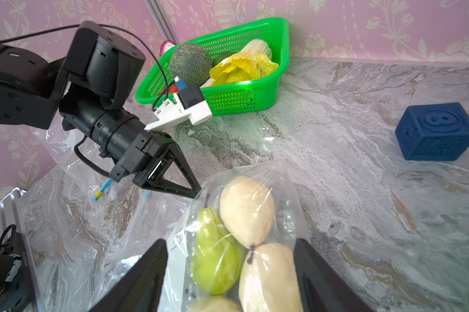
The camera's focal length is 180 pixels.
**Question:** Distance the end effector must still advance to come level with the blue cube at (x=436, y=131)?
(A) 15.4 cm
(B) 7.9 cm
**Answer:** A

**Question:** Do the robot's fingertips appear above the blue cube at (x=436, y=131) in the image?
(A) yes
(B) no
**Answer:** B

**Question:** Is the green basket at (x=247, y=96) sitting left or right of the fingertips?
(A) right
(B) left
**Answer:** A

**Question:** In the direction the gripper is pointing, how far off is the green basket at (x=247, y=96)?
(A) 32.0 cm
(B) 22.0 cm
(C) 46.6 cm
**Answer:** A

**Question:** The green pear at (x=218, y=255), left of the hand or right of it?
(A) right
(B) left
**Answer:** B

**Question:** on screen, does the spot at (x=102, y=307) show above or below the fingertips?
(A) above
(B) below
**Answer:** B

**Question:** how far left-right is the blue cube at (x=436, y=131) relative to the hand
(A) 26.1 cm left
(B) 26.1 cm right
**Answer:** B

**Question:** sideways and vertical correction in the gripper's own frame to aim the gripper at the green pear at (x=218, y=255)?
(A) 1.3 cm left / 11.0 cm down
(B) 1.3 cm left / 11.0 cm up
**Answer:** A

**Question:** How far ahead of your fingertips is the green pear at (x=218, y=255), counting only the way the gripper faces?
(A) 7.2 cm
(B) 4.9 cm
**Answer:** A

